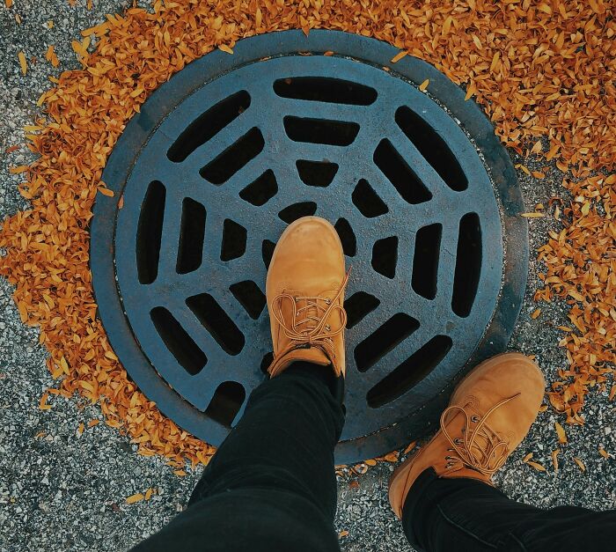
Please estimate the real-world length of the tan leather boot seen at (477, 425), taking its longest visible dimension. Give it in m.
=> approx. 0.3 m
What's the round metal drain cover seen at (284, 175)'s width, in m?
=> approx. 0.6 m
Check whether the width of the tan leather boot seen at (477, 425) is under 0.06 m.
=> no
